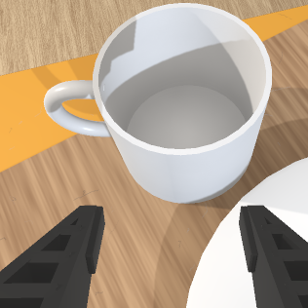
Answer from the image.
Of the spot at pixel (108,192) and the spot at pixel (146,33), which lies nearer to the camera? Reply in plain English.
The spot at pixel (108,192) and the spot at pixel (146,33) differ in depth, and the closer of them is the spot at pixel (146,33).
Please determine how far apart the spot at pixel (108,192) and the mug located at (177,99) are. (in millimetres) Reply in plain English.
The actual distance between the spot at pixel (108,192) and the mug located at (177,99) is close to 82 mm.
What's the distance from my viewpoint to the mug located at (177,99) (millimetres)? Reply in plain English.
The estimated depth of the mug located at (177,99) from the camera is 283 mm.
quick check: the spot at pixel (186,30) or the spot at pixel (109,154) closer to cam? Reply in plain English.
When the spot at pixel (186,30) and the spot at pixel (109,154) are compared by distance to the camera, the closer is the spot at pixel (186,30).
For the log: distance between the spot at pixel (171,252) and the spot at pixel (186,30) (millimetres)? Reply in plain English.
The estimated distance from the spot at pixel (186,30) to the spot at pixel (171,252) is 135 mm.
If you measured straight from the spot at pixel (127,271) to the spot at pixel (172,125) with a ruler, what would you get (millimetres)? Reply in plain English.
The Euclidean distance from the spot at pixel (127,271) to the spot at pixel (172,125) measures 102 mm.
